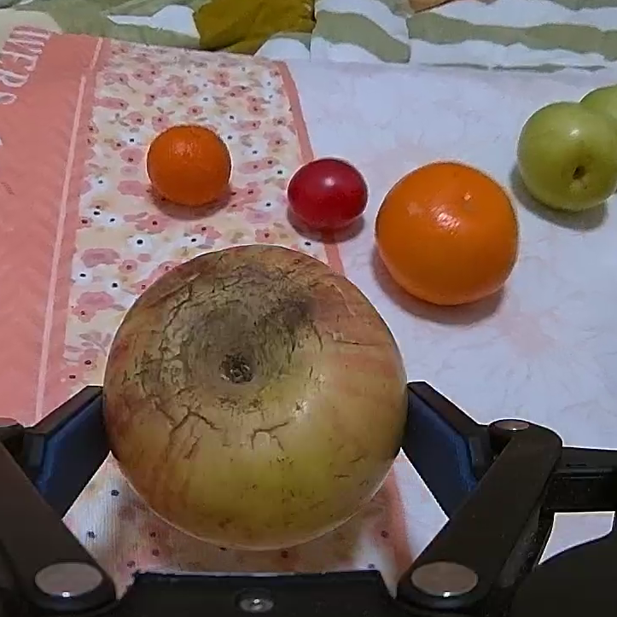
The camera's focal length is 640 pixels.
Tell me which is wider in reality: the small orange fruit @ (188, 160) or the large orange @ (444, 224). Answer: large orange
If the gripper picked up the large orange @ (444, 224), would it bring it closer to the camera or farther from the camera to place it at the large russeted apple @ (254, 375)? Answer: closer
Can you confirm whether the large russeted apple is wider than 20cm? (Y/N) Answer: N.
